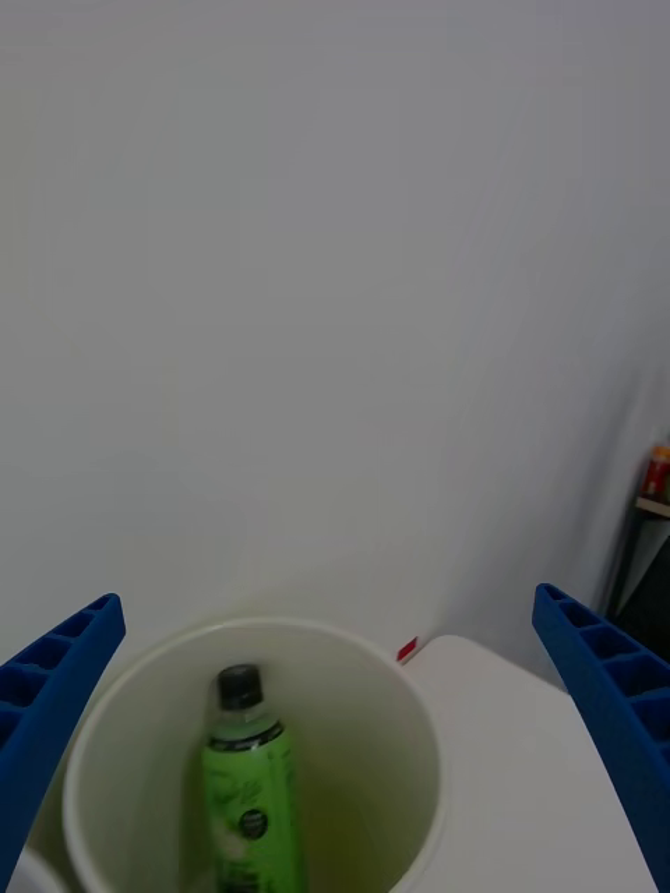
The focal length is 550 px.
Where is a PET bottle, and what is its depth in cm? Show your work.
Pixel: (249, 798)
Edges: (203, 785), (294, 775)
Apparent size = sqrt((294 - 203)^2 + (785 - 775)^2) = 92 px
Physical size: about 6.3 cm
Distance from the camera = focal length * physical size / apparent size = 550 * 6.3 / 92 = 37.7 cm
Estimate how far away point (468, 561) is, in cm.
68.3
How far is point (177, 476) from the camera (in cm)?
35.5
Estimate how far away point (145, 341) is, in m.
0.31
